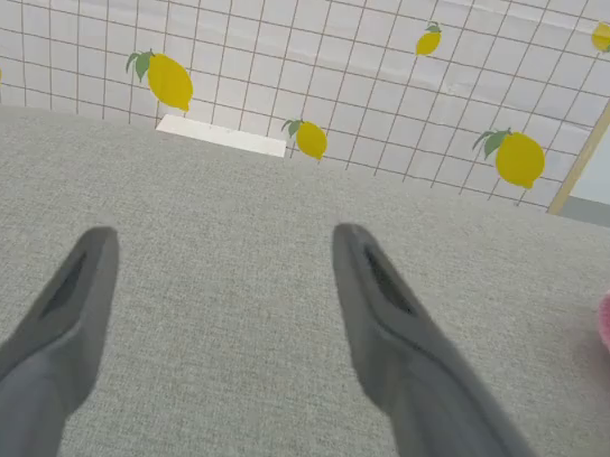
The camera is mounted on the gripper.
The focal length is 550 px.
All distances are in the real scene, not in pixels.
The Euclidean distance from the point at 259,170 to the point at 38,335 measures 335 mm.
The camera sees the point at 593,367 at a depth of 310 mm.
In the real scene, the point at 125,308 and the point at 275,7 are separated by 691 mm, point to point.
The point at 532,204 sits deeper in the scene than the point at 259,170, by 601 mm.
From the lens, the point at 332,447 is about 229 mm away.
